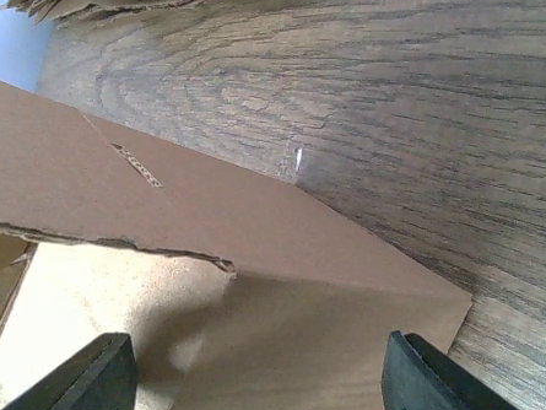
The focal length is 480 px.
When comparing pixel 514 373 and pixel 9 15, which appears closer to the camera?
pixel 514 373

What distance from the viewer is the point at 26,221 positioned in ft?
0.222

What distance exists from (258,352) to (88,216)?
0.045 metres

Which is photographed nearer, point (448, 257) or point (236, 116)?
point (448, 257)

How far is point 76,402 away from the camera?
6.6 centimetres

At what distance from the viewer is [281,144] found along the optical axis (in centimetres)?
24.8

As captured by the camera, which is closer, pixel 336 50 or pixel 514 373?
pixel 514 373

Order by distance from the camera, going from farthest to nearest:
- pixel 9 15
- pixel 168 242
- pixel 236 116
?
pixel 9 15, pixel 236 116, pixel 168 242

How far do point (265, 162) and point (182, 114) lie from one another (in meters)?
0.099

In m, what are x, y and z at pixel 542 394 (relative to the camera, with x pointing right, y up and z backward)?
(0.080, -0.056, -0.147)

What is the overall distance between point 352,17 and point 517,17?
7.7 centimetres

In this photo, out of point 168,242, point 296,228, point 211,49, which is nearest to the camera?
point 168,242

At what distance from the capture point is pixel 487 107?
17.2 cm

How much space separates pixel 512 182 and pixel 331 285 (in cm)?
9.0

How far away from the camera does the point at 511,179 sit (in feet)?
0.534

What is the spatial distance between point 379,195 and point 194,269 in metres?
0.123

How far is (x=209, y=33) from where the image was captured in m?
0.315

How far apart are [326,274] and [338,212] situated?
0.104 m

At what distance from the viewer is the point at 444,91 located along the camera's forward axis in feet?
0.607

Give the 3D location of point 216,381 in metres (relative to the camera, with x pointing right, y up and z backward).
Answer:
(-0.011, -0.035, -0.096)

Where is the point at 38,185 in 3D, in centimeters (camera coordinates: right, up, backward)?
(-4.1, 0.3, -8.2)

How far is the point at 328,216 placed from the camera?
0.622 ft

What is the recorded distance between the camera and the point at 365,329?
0.124 meters
